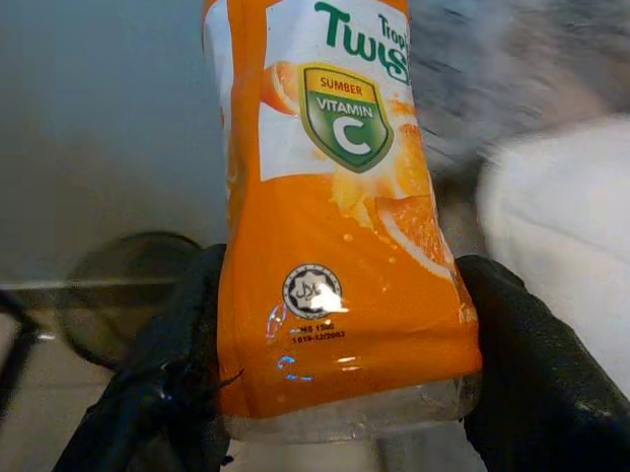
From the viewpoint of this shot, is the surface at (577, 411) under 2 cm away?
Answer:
No.
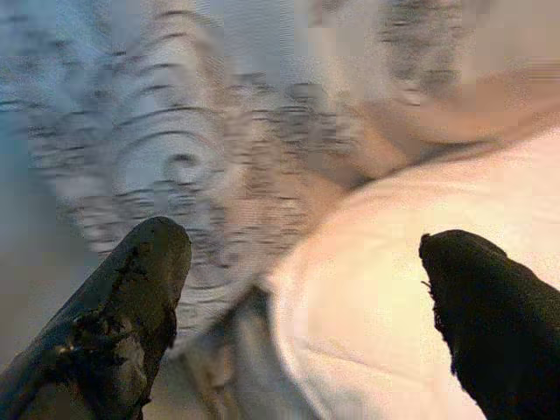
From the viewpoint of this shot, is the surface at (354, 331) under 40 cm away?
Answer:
Yes.
